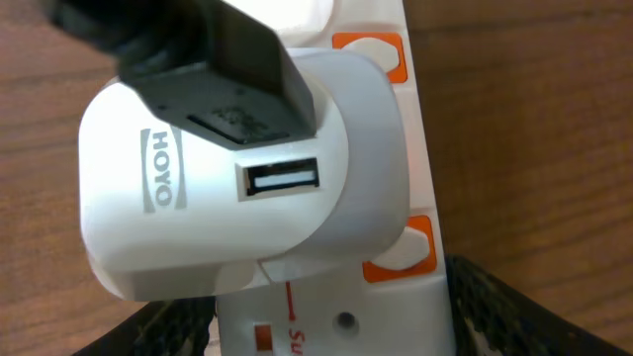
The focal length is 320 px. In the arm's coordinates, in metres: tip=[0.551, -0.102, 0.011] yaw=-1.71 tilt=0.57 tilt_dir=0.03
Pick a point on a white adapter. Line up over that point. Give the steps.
White adapter: pixel (214, 221)
Spot straight below the gripper: (312, 294)
Gap right in the picture ≈ -0.014 m
Gap up in the picture ≈ 0.021 m
Picture right, in the arm's axes = (cos(yaw), sin(yaw)) = (cos(-1.71), sin(-1.71)) = (-0.139, -0.990)
Picture up, in the arm's axes = (-sin(yaw), cos(yaw)) = (0.990, -0.139)
Move = gap right × picture right + gap up × picture up = -0.014 × (-0.139, -0.990) + 0.021 × (0.990, -0.139) = (0.023, 0.011) m
New position = tip + move = (0.551, -0.102) + (0.023, 0.011) = (0.574, -0.091) m
Distance to move = √(0.023² + 0.011²) = 0.025 m
Lined up before the move (within 0.02 m)? 0.025 ≥ 0.02, so no
